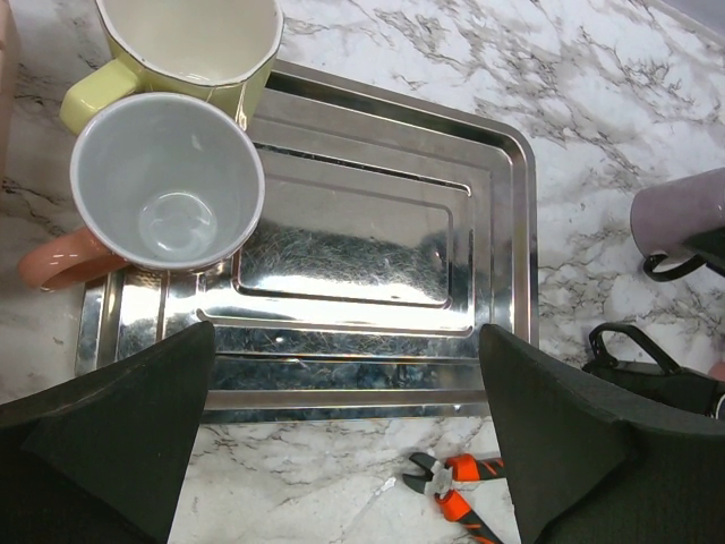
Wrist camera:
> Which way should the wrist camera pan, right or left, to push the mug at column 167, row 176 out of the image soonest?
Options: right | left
right
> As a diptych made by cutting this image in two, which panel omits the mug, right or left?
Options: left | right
right
